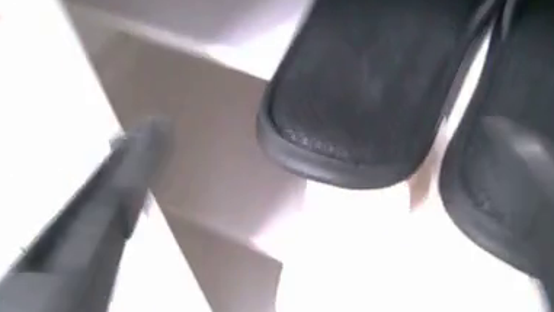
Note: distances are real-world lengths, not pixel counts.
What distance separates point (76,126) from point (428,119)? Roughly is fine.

17 cm

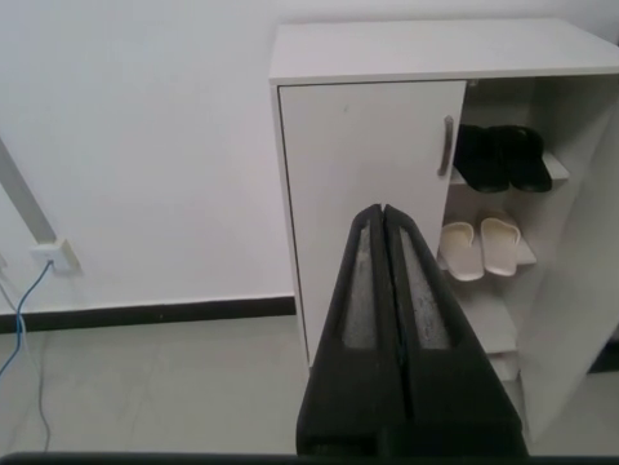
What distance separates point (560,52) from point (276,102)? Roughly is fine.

45 cm

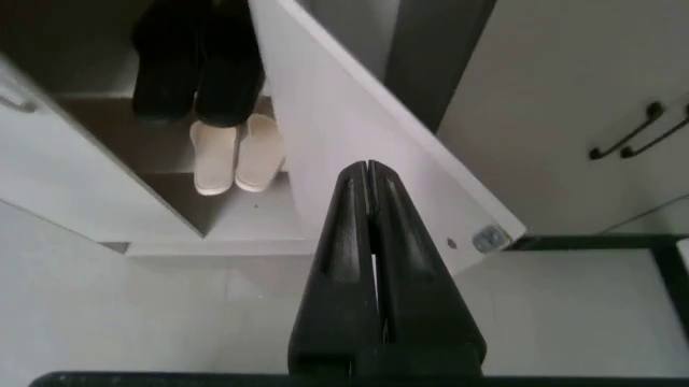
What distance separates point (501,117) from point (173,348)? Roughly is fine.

98 cm

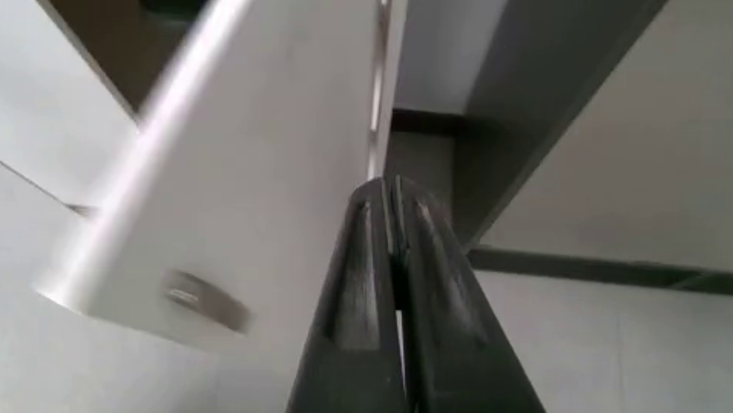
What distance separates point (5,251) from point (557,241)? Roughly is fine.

107 cm

